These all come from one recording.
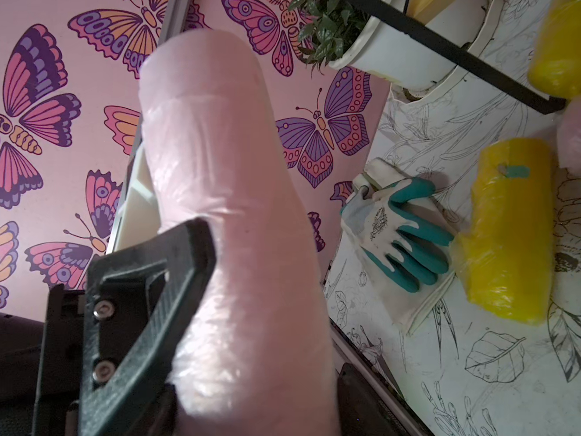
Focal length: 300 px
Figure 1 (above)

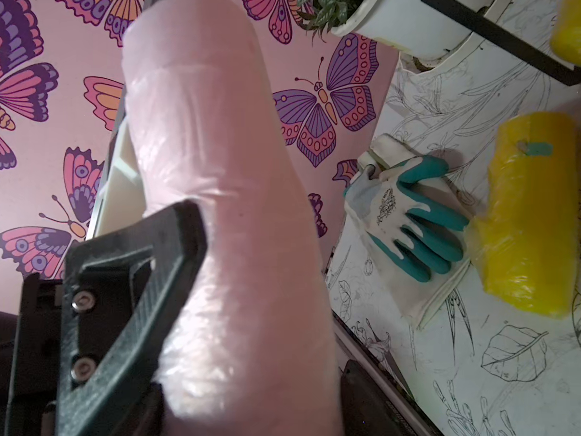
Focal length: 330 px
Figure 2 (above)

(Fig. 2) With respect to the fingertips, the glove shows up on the right side of the frame.
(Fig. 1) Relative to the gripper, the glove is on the right.
